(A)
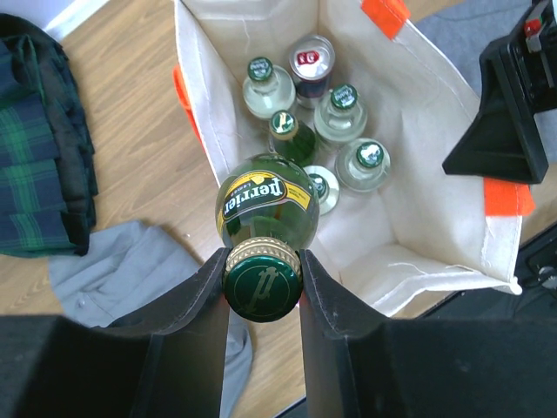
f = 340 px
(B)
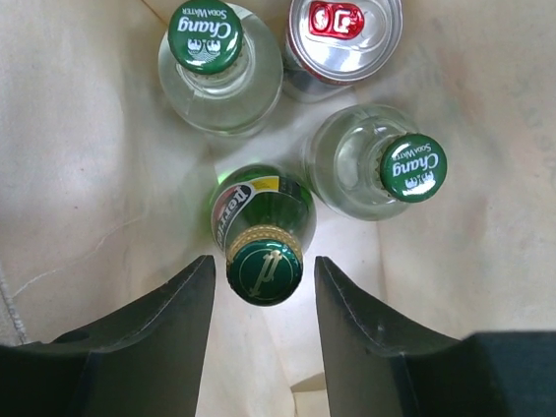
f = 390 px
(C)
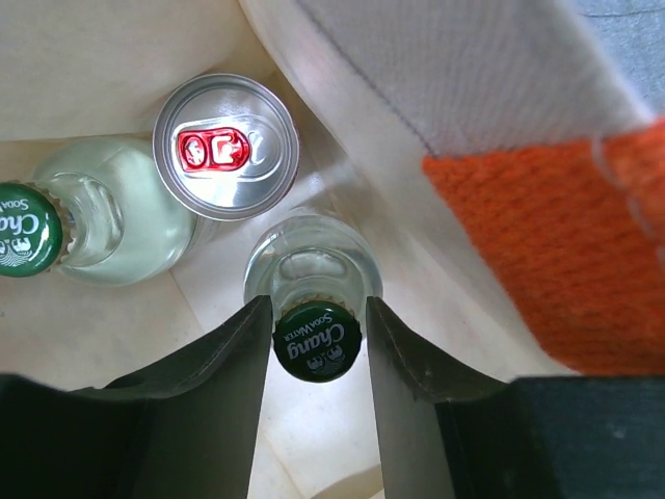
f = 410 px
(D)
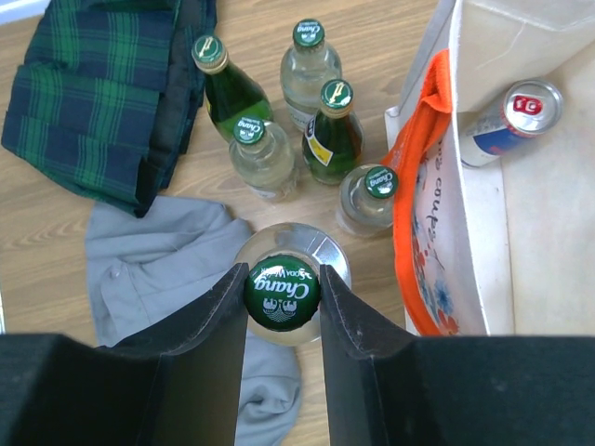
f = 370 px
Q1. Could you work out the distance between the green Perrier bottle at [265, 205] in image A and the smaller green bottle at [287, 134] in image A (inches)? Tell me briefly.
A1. 7.4 inches

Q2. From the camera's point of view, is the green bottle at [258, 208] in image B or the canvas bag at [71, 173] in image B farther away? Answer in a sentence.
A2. I think the green bottle.

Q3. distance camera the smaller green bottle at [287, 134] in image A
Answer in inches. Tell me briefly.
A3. Estimated at 13.3 inches.

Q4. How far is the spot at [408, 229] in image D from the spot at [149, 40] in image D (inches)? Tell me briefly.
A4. Just about 15.4 inches.

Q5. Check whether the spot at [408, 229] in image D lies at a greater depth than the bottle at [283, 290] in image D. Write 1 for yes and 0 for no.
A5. 1

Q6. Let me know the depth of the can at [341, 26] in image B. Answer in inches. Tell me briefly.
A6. Approximately 6.8 inches.

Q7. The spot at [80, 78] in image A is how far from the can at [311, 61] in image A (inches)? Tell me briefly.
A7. Close to 16.4 inches.

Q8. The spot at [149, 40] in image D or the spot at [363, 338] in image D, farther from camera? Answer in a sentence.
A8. I think the spot at [149, 40] in image D.

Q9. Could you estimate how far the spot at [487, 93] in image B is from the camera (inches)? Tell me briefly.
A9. 6.1 inches, roughly.

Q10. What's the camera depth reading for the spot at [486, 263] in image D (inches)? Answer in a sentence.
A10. Its depth is about 17.3 inches.

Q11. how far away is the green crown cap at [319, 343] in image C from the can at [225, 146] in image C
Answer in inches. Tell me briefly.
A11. About 3.0 inches, straight-line.

